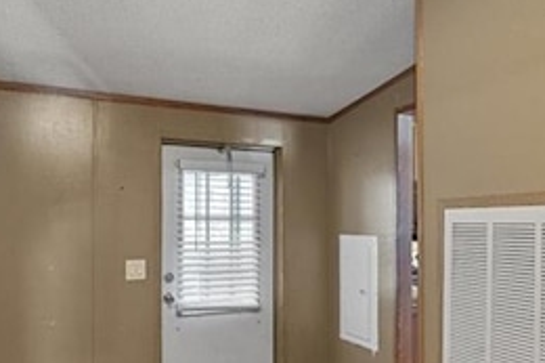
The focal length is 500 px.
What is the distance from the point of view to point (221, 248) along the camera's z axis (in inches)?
131

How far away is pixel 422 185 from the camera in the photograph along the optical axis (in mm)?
1822

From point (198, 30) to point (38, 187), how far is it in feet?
4.35

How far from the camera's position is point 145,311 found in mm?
3017

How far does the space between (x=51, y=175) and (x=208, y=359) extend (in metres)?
1.53

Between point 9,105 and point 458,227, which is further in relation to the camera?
point 9,105

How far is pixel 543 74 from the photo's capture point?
1.40 meters

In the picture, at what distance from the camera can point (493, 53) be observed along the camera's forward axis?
5.12ft

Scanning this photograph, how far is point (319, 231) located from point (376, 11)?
69.1 inches

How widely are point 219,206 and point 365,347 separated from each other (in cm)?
135

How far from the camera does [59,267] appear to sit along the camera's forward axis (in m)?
2.83

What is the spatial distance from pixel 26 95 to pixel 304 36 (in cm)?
160

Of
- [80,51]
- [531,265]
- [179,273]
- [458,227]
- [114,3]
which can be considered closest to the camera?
[531,265]

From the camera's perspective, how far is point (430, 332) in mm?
1710

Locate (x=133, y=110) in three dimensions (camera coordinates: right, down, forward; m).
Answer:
(-0.87, -0.42, 3.11)

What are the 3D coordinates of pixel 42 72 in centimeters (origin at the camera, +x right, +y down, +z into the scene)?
(-122, -56, 268)

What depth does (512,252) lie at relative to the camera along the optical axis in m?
1.42

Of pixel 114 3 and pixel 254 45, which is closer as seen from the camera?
pixel 114 3

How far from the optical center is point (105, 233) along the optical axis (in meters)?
2.96

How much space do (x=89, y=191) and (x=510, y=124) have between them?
2311 mm

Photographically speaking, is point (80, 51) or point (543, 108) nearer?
point (543, 108)

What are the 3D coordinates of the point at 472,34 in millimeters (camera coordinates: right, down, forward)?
(622, -446, 1643)

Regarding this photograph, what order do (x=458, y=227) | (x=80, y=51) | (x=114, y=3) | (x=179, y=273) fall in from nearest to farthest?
1. (x=458, y=227)
2. (x=114, y=3)
3. (x=80, y=51)
4. (x=179, y=273)
